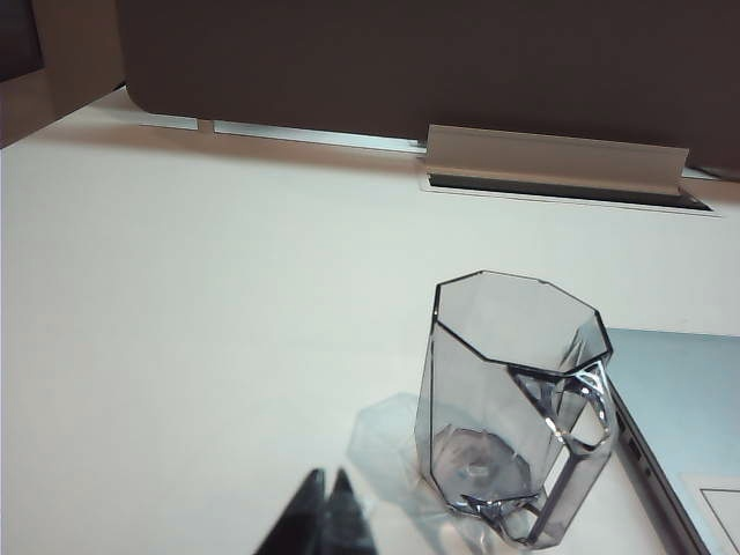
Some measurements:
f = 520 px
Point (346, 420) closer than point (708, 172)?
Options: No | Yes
Yes
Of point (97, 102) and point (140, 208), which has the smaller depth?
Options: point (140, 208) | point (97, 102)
point (140, 208)
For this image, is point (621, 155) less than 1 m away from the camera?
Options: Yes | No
Yes
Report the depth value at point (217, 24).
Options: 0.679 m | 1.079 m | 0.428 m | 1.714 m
0.679 m
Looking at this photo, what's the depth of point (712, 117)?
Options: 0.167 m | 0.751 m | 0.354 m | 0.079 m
0.751 m
